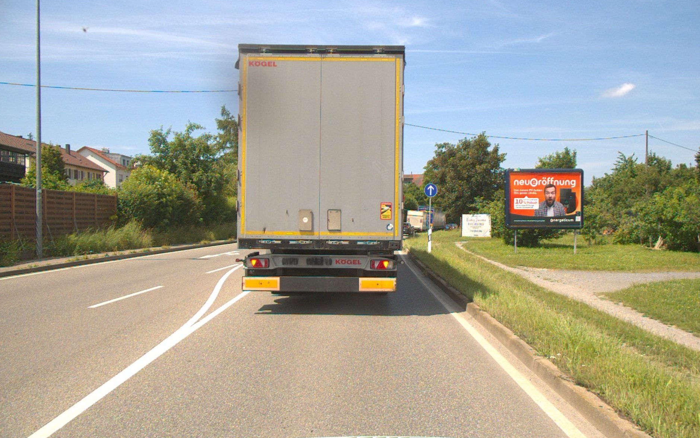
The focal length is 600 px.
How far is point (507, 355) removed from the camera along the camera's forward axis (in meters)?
6.68

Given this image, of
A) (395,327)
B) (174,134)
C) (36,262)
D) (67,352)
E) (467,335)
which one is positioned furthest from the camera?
(174,134)

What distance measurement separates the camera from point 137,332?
7807 millimetres

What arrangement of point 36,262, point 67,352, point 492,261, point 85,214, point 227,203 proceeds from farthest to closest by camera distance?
1. point 227,203
2. point 492,261
3. point 85,214
4. point 36,262
5. point 67,352

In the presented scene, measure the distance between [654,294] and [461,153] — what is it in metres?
40.1

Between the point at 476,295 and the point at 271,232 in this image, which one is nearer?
the point at 271,232

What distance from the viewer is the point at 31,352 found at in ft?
21.7

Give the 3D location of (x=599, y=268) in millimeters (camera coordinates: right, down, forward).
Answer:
(10146, 1901, 24217)

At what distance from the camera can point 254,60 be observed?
30.0 ft

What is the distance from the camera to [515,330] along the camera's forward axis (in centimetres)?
733

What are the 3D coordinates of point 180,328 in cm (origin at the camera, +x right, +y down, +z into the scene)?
(-230, 141, 819)

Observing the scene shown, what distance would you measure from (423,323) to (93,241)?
15388mm

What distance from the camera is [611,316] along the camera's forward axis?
11.3 metres

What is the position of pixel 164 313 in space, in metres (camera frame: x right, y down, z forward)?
(-2.89, 1.40, 9.39)

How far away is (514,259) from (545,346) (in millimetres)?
20491

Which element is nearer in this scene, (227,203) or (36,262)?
(36,262)

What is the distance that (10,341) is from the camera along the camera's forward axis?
7.15 meters

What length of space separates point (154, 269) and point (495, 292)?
10.1 meters

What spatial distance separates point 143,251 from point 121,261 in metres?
2.80

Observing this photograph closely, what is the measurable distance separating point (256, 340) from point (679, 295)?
35.5 feet

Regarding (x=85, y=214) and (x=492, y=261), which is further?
(x=492, y=261)

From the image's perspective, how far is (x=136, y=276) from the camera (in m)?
14.7

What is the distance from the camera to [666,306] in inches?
480
